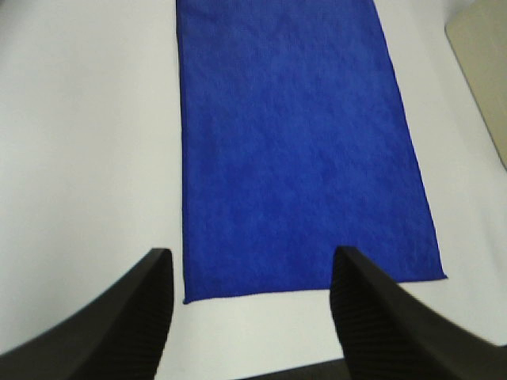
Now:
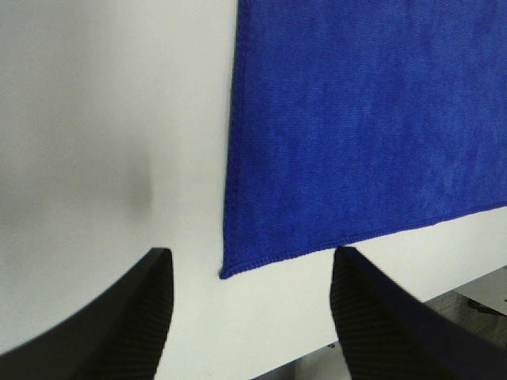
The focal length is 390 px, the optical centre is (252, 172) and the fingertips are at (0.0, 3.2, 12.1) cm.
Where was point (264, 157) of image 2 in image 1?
[202, 239]
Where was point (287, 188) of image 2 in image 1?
[218, 255]
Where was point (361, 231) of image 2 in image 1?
[275, 286]
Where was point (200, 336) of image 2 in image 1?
[174, 340]
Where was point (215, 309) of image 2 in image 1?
[182, 324]
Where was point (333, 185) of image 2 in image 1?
[248, 255]
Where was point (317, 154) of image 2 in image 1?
[234, 237]
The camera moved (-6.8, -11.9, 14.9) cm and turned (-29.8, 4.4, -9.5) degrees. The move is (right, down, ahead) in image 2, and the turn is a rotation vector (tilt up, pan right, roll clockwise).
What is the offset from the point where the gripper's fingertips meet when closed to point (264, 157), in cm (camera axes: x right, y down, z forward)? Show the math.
In image 1: (202, 239)
Lens distortion: small
Without the rotation = (202, 239) rotated by (29.8, -4.4, 9.5) degrees = (174, 17)
Parallax in y = 17 - 157 = -140 px
Pixels from centre = 17 - 172 = -155 px
Depth = (focal length × move down - pixels from centre × move ahead) / parallax = (390 × (-11.9) - (-155) × 14.9) / (-140) = (-4641 - (-2309.5)) / (-140) = -2331.5 / (-140) = 16.7 cm
Right of the camera = (x - centre x) × depth / focal length = (264 - 252) × 16.7 / 390 = 0.5 cm
Down from the camera = (y - centre y) × depth / focal length = (157 - 172) × 16.7 / 390 = -0.6 cm
From the fingertips = (right, down, depth) - fingertips = (0.5, -0.6, 16.7) - (0.0, 3.2, 12.1) = (0.5, -3.8, 4.6) cm
If I closed now, would that point be between the fingertips? no
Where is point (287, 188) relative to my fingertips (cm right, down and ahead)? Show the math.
In image 1: (218, 255)
Lens distortion: small
Without the rotation = (218, 255) rotated by (29.8, -4.4, 9.5) degrees = (189, 38)
Parallax in y = 38 - 188 = -150 px
Pixels from centre = 38 - 172 = -134 px
Depth = (focal length × move down - pixels from centre × move ahead) / parallax = (390 × (-11.9) - (-134) × 14.9) / (-150) = (-4641 - (-1996.6)) / (-150) = -2644.4 / (-150) = 17.6 cm
Right of the camera = (x - centre x) × depth / focal length = (287 - 252) × 17.6 / 390 = 1.6 cm
Down from the camera = (y - centre y) × depth / focal length = (188 - 172) × 17.6 / 390 = 0.7 cm
From the fingertips = (right, down, depth) - fingertips = (1.6, 0.7, 17.6) - (0.0, 3.2, 12.1) = (1.6, -2.5, 5.5) cm
If I closed now, would that point be between the fingertips? no
